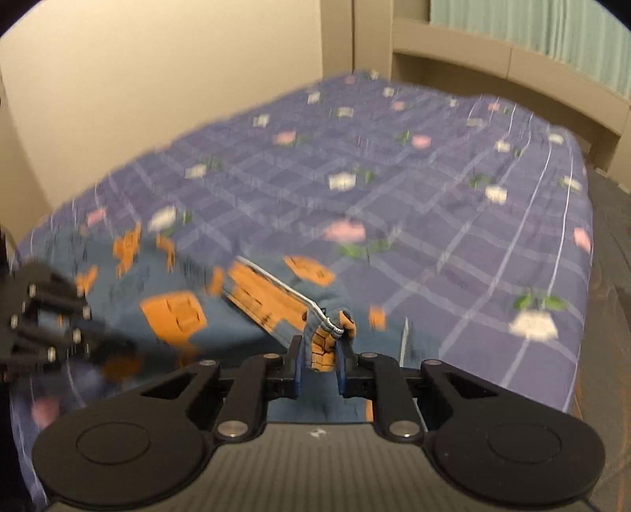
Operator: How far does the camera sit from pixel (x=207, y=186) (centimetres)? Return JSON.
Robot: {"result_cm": 47.2}
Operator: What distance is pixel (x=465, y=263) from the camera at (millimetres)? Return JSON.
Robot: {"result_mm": 310}
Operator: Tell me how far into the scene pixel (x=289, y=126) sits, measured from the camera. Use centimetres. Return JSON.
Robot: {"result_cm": 64.2}
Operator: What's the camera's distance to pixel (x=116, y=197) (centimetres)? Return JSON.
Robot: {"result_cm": 48.7}
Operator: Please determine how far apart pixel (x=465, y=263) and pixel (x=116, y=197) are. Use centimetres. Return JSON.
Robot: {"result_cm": 63.6}
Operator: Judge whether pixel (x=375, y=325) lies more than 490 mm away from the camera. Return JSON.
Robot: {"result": false}
